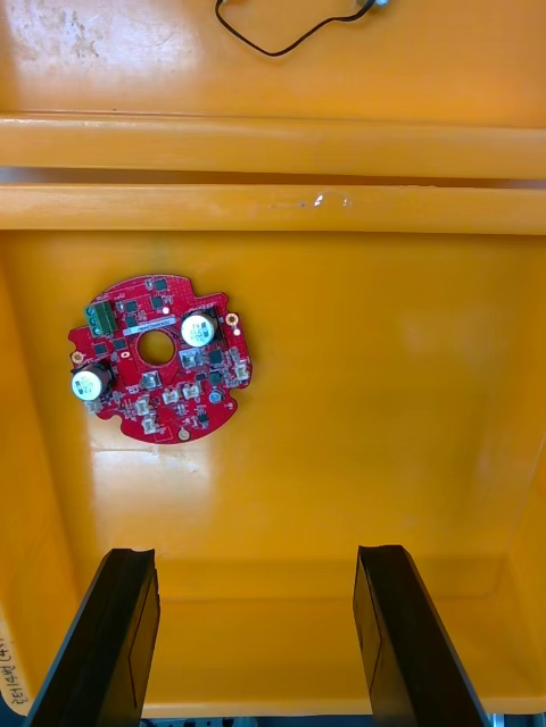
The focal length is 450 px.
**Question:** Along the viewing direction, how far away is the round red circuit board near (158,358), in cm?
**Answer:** 23.4 cm.

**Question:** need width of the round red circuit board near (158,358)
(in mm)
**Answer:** 92 mm.

